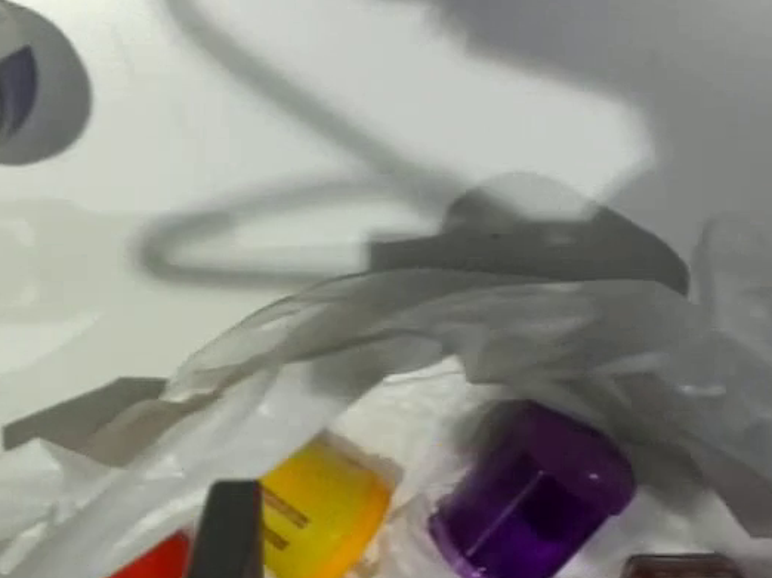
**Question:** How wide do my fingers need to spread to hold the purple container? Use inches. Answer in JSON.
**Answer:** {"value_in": 2.5}

